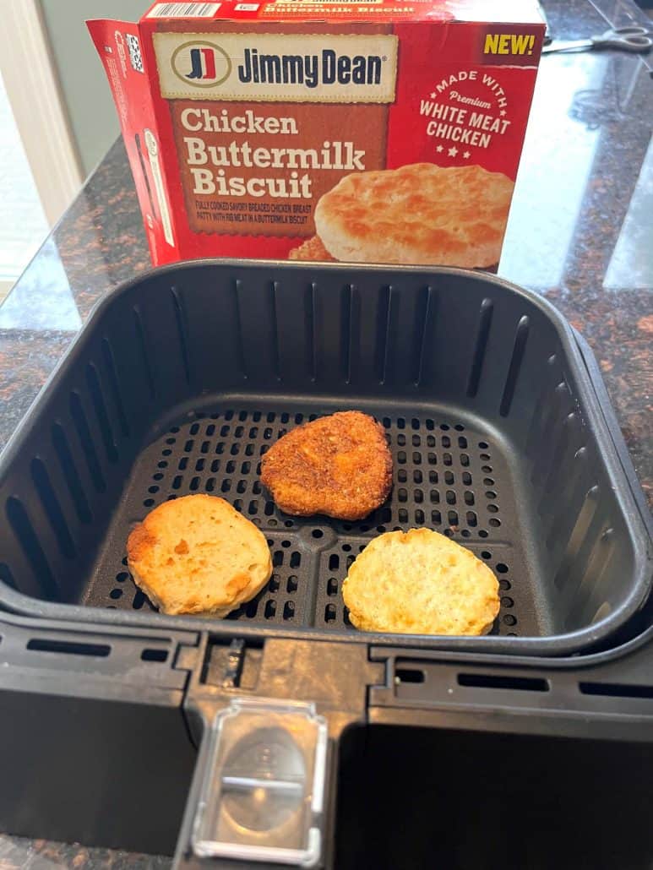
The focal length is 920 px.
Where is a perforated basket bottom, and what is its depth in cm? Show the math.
Position in the image: (325, 546)
Endpoints: (120, 504), (514, 519)
Size in pixels = √((514 − 120)² + (519 − 504)²) = 394 px
Physical size ≈ 21.7 cm
Distance = focal length × physical size / size in pixels = 920 × 21.7 / 394 = 50.7 cm
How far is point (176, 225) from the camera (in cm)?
54.3
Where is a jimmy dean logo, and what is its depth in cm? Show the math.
Position in the image: (277, 66)
Endpoints: (157, 64), (395, 69)
Size in pixels = √((395 − 157)² + (69 − 64)²) = 238 px
Physical size ≈ 12.2 cm
Distance = focal length × physical size / size in pixels = 920 × 12.2 / 238 = 47.2 cm
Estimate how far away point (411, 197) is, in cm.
51.6
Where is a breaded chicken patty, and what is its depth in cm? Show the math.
Position in the image: (331, 466)
Endpoints: (263, 481), (390, 456)
Size in pixels = √((390 − 263)² + (481 − 456)²) = 129 px
Physical size ≈ 7.1 cm
Distance = focal length × physical size / size in pixels = 920 × 7.1 / 129 = 50.6 cm
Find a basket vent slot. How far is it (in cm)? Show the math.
Position in the image: (503, 682)
Endpoints: (458, 678), (549, 687)
Size in pixels = √((549 − 458)² + (687 − 678)²) = 91 px
Physical size ≈ 3.3 cm
Distance = focal length × physical size / size in pixels = 920 × 3.3 / 91 = 33.4 cm
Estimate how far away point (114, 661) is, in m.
0.337
